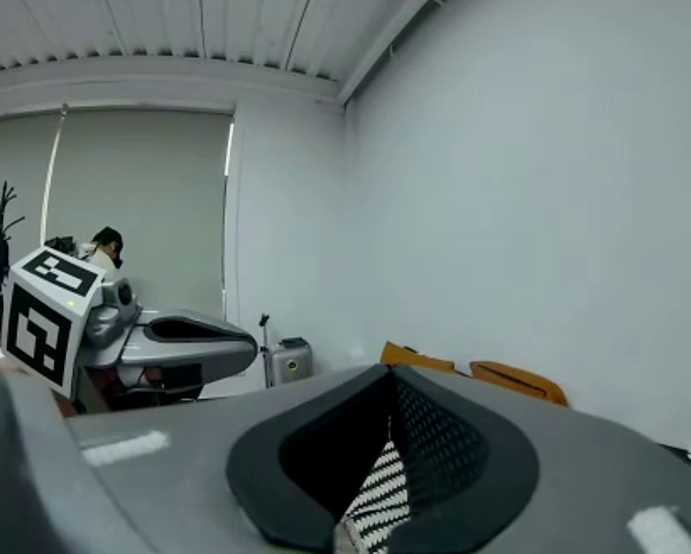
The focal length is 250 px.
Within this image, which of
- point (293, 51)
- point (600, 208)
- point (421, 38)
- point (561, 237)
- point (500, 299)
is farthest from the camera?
point (293, 51)

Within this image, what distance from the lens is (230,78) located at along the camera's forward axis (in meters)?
1.85

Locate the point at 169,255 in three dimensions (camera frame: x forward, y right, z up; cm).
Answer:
(202.9, -149.6, 14.8)

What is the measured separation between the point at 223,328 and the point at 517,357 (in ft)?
3.41

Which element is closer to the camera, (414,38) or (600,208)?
(600,208)

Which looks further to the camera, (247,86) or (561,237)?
(247,86)

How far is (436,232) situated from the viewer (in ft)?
4.12

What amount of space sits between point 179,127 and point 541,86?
106.15 inches

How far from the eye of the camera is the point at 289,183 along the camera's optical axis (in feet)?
7.12

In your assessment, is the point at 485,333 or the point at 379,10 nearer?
the point at 485,333

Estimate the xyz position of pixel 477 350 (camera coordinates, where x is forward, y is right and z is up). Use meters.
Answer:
(1.047, 0.584, -0.349)

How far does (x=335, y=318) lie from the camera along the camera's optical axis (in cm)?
230.9

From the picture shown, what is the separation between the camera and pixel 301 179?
2199mm

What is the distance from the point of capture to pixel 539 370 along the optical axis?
0.76 meters

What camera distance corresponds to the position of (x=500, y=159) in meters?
0.86

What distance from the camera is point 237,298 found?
209.8cm

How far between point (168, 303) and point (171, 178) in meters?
1.05

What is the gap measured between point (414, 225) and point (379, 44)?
1384 mm

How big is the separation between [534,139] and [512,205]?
0.27 metres

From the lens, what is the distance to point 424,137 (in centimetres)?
128.5

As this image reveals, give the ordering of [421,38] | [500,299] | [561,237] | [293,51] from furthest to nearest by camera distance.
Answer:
[293,51] > [421,38] > [500,299] > [561,237]

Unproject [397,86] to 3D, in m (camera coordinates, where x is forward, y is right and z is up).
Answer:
(1.494, 0.325, 1.345)

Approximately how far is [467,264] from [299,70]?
2339 mm
